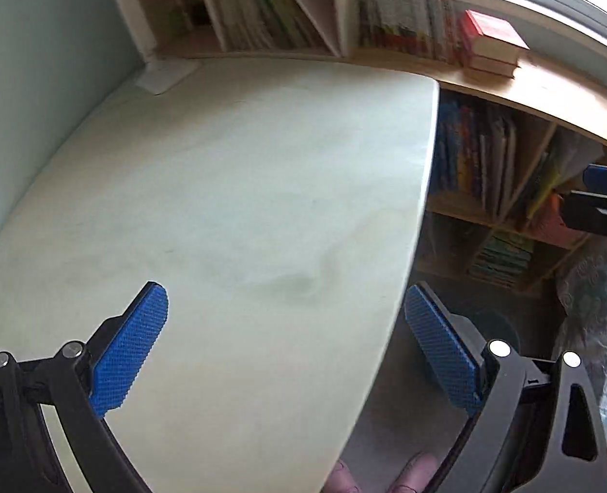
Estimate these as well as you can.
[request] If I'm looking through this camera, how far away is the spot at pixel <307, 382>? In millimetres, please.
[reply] 226mm
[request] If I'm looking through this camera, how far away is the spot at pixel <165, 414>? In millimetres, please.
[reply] 219mm
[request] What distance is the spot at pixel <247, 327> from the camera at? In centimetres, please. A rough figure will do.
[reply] 25cm
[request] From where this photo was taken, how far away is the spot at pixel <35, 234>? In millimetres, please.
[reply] 344mm
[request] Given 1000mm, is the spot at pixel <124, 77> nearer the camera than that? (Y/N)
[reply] Y
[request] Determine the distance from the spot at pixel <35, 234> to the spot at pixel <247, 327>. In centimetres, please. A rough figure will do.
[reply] 41cm
